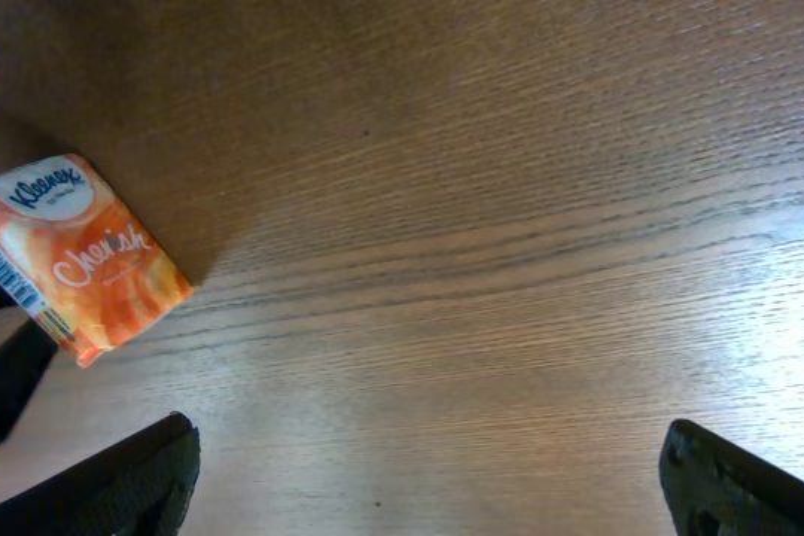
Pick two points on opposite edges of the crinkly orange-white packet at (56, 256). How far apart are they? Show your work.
Actual size ≈ 5.5 cm
Opposite edges: (11, 295), (121, 201)
Size in the image = √((121 - 11)² + (295 - 201)²) = 145 px
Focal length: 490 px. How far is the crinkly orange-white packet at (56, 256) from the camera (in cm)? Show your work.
Depth = focal length · actual size / size in the image = 490 · 5.5 / 145 = 18.6 cm
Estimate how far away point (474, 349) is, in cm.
21.1
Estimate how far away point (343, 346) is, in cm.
22.5
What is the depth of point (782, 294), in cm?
17.3
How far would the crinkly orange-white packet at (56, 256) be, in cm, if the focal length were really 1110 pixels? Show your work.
Depth = focal length · actual size / size in the image = 1110 · 5.5 / 145 = 42.1 cm
